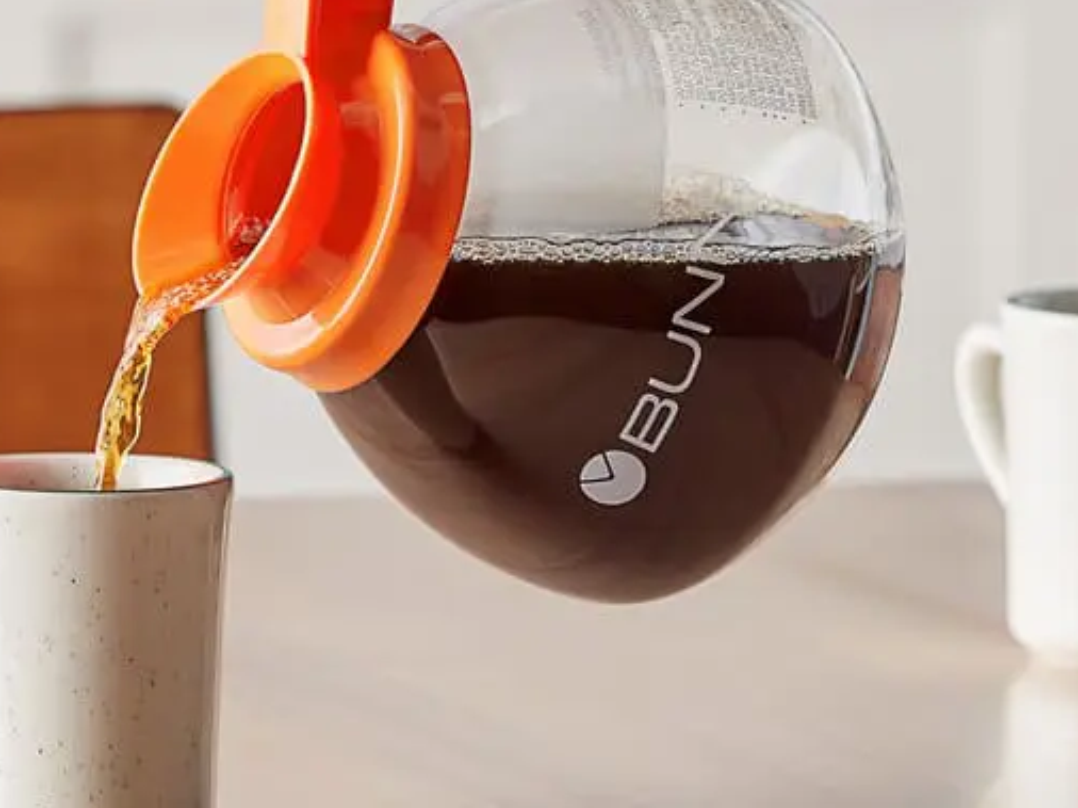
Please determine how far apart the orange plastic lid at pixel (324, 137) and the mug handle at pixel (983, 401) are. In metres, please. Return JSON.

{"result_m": 0.307}

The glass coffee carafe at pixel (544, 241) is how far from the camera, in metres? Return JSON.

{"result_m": 0.937}

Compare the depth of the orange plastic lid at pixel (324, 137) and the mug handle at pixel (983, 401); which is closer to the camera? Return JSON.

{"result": "orange plastic lid"}

